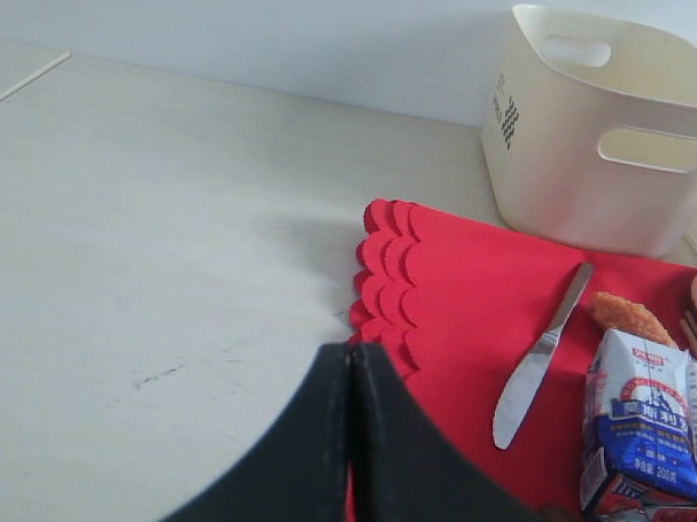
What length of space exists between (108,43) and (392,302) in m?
0.49

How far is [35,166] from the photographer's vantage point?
476mm

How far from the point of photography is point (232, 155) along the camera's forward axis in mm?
540

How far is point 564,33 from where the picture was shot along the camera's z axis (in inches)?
23.45

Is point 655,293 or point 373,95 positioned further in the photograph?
point 373,95

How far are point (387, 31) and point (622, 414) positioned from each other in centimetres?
47.4

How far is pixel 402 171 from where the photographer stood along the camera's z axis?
1.848 ft

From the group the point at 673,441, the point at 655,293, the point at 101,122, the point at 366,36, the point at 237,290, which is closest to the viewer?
the point at 673,441

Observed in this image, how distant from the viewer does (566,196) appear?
451 mm

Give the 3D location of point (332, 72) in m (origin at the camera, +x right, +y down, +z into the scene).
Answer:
(-0.019, -0.219, 0.648)

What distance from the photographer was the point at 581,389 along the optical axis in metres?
0.36

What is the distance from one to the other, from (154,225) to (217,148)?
136 mm

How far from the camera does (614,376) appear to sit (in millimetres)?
305

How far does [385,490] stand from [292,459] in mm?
13

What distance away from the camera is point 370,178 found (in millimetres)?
544

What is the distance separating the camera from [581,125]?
1.347 ft

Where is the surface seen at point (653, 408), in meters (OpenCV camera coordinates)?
(0.149, 0.072, 0.282)

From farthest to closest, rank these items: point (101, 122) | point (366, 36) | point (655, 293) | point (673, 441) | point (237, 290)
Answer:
point (366, 36) > point (101, 122) > point (655, 293) > point (237, 290) > point (673, 441)

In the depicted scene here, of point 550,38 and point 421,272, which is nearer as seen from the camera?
point 421,272

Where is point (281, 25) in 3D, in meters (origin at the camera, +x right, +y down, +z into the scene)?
(-0.074, -0.262, 0.621)

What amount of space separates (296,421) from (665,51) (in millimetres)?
637

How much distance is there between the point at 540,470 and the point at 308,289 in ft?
0.61
